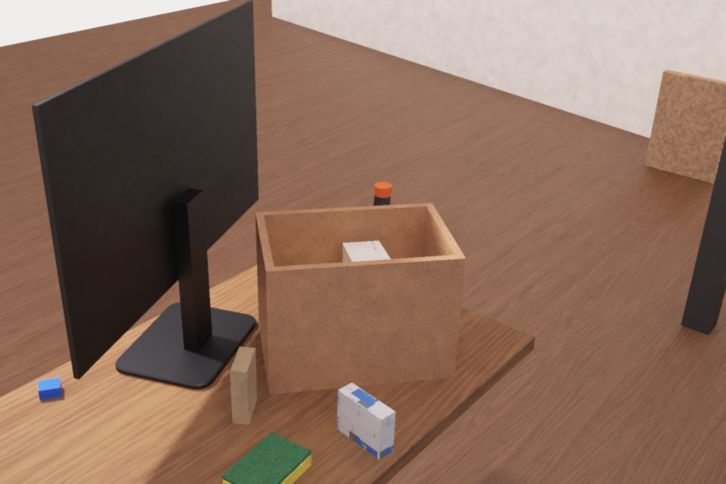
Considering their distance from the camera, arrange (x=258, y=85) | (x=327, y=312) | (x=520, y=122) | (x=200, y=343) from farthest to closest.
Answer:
(x=258, y=85) > (x=520, y=122) > (x=200, y=343) > (x=327, y=312)

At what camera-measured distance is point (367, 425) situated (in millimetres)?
1211

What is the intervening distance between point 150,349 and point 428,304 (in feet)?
1.548

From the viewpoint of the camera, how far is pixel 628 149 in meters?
4.356

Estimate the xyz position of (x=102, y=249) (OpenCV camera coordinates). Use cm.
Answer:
(-34.4, 1.0, 113.5)

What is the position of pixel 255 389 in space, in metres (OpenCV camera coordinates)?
(-0.163, 0.226, 1.314)

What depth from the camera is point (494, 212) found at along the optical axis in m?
3.647

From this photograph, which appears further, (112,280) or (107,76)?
(112,280)

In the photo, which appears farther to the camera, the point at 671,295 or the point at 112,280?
the point at 671,295

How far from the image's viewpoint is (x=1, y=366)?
258.0 cm

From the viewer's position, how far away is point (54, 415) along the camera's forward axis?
128.2 cm

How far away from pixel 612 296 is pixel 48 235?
2.137 m

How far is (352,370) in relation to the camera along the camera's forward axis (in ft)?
4.433

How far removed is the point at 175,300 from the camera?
9.647 feet

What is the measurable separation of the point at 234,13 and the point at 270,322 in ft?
1.695

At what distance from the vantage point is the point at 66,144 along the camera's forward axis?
1020 millimetres

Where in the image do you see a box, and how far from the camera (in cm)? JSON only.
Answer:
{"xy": [243, 385], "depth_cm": 124.3}

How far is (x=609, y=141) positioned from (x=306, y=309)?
11.469 ft
